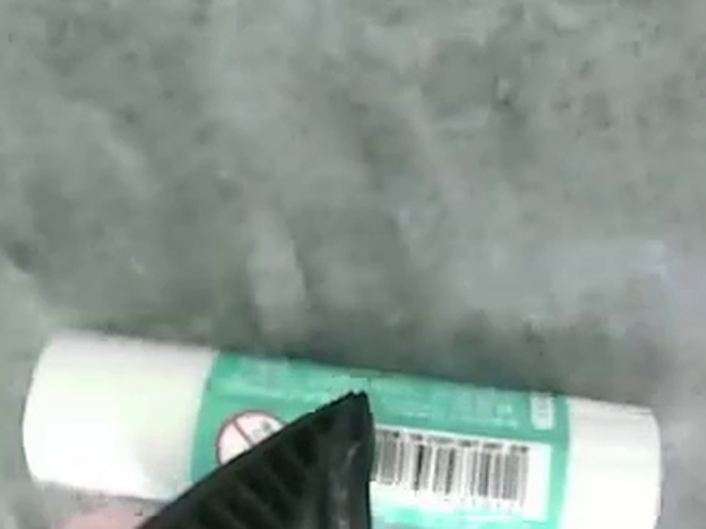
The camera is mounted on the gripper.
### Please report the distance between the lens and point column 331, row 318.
5.2 in.

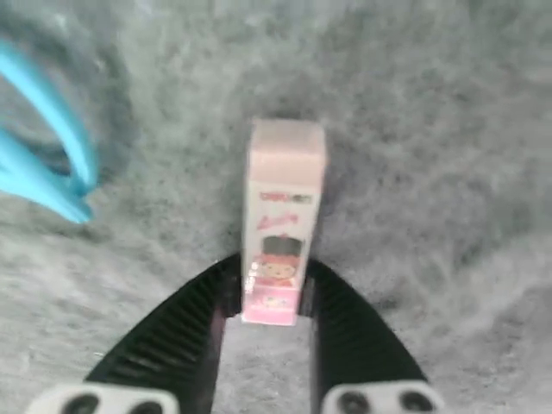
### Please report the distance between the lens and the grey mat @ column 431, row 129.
3.4 in.

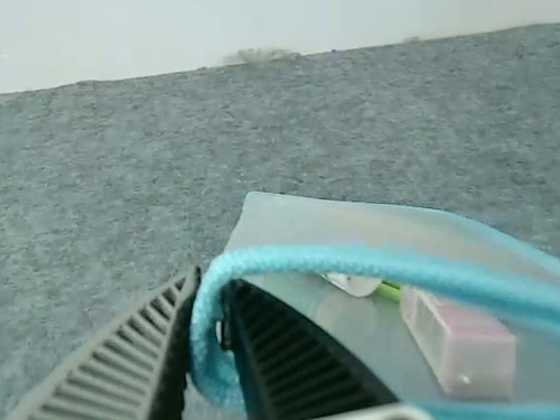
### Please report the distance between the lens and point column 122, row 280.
11.4 in.

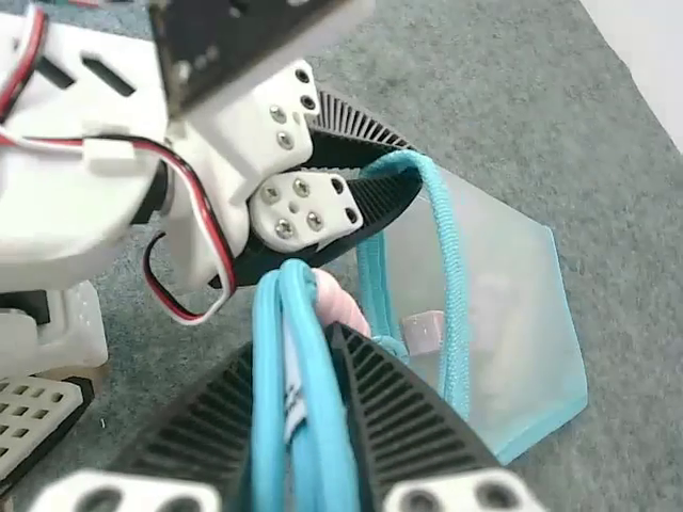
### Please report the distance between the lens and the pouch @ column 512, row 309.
13.3 in.

